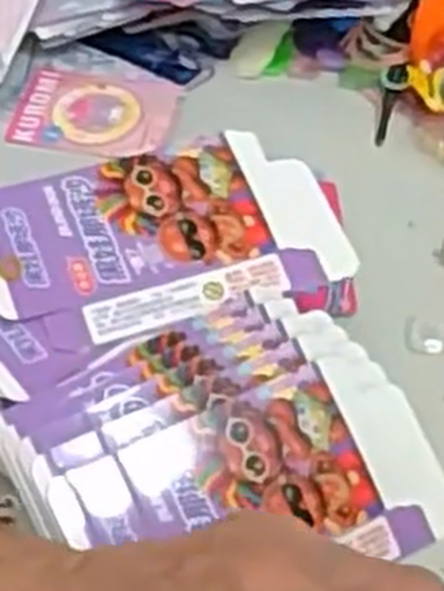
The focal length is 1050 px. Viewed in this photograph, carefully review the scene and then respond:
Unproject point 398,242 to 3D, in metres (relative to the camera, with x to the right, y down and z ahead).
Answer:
(0.085, -0.025, 0.535)

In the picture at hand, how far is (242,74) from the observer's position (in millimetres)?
613

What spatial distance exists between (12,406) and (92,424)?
3.1cm

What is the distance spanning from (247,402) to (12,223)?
0.408 ft

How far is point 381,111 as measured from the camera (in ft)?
1.931

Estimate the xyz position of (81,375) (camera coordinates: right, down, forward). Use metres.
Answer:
(-0.055, 0.031, 0.406)

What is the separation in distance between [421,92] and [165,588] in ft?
1.253

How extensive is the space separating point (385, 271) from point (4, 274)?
190 millimetres

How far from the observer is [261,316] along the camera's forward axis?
430 millimetres

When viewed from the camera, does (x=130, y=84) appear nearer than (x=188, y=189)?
No

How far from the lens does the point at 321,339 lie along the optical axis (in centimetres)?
43.8

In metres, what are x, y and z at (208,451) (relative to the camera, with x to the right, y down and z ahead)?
(-0.005, 0.060, 0.402)

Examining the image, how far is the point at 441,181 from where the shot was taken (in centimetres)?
55.9

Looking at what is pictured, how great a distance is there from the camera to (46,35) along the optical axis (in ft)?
1.986

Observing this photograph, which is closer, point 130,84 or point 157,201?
point 157,201

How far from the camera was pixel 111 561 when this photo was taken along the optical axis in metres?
0.283

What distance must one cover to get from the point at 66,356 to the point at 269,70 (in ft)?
0.866

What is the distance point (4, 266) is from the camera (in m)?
0.426

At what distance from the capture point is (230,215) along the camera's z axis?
1.492 feet

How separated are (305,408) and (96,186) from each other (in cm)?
13.1
